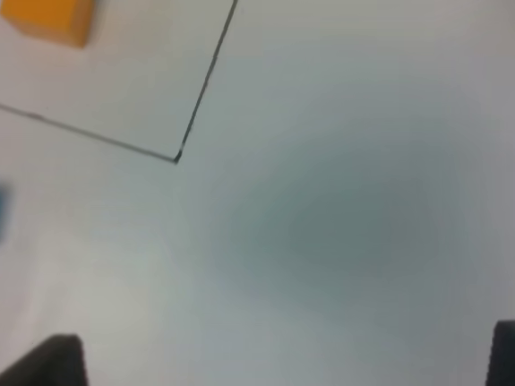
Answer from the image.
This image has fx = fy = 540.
Estimate the sideways and vertical offset of the orange block from the gripper's line of sight.
Left: 12 cm, then up: 6 cm.

By how much should the gripper move forward to bring its tips level with the orange block?
Approximately 25 cm.

